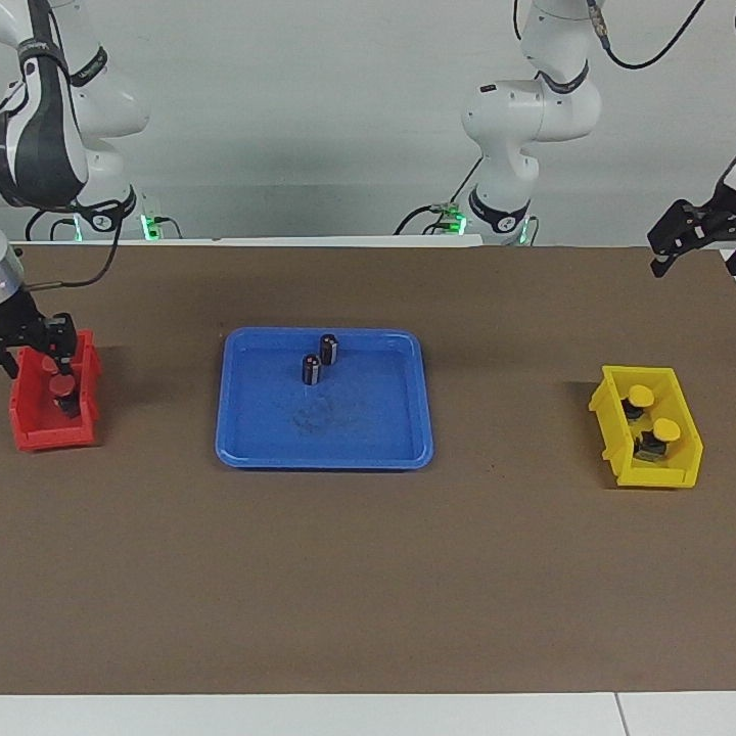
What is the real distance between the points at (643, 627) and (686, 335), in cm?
55.7
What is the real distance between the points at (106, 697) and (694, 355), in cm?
108.3
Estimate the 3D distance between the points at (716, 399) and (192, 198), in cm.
146.8
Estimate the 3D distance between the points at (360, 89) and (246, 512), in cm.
121.0
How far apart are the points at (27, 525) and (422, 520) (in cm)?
57.4
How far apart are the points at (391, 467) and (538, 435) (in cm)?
24.6
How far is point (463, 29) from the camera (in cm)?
153.4
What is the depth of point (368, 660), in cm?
80.7
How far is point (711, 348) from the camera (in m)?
1.117
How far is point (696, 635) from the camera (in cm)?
83.4
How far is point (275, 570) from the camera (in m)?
0.875
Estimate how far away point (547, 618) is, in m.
0.841
